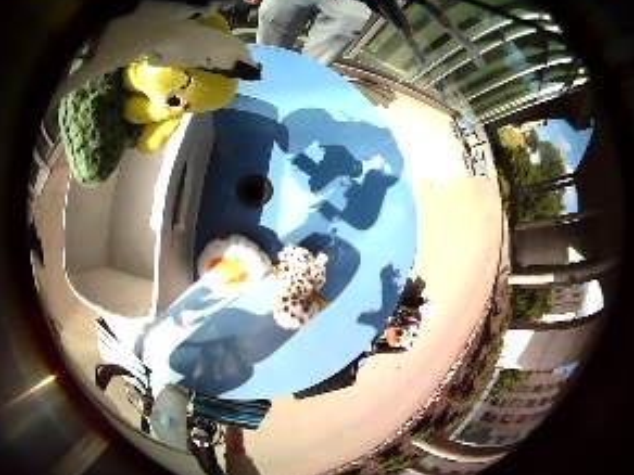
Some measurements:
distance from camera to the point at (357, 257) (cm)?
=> Estimated at 43.0 cm.
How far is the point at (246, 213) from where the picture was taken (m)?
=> I'd say 0.318 m.
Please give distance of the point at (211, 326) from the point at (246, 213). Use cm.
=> That's roughly 25.5 cm.
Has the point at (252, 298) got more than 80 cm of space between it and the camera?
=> no
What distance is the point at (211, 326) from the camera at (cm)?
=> 29.3 cm, roughly.
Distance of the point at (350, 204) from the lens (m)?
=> 0.417 m from the camera.
